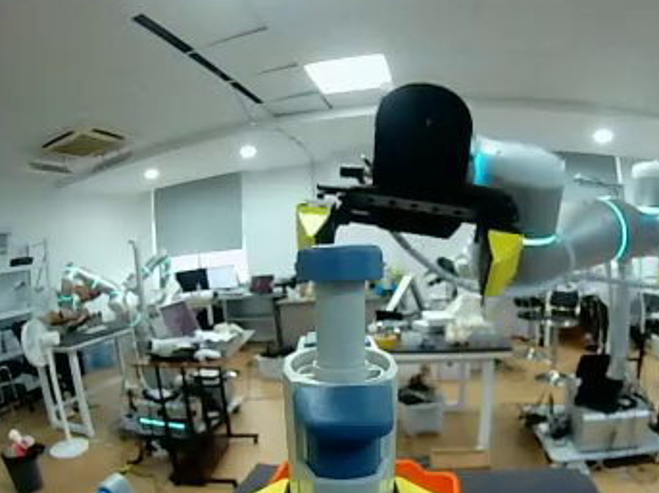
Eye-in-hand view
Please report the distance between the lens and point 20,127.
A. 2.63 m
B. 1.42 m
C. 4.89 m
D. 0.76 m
A

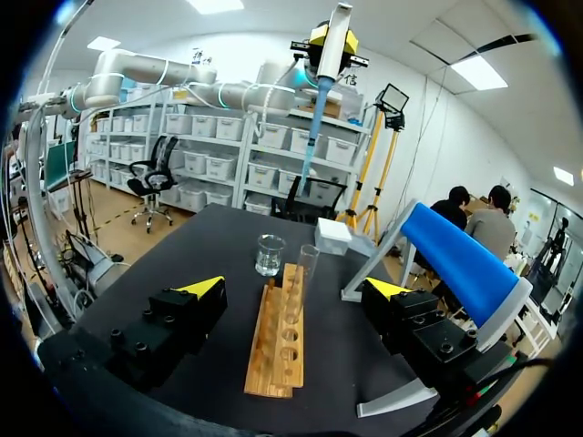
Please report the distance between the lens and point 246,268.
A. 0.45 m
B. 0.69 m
A

